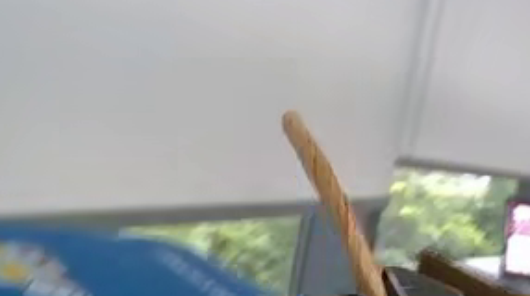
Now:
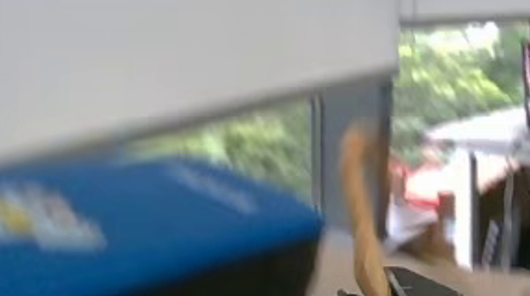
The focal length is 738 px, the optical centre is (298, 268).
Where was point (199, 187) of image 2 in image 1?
[181, 272]
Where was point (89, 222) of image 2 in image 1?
[76, 284]
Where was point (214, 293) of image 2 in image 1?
out of view
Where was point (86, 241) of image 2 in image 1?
out of view
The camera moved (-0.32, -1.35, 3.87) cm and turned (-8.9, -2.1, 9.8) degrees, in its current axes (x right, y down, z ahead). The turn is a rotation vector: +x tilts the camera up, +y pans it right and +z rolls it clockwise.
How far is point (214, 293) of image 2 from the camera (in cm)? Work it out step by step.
In image 1: out of view, so can't triangulate
Estimated depth ≈ 48.8 cm
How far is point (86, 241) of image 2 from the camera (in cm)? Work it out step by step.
In image 1: out of view, so can't triangulate
Estimated depth ≈ 44.4 cm
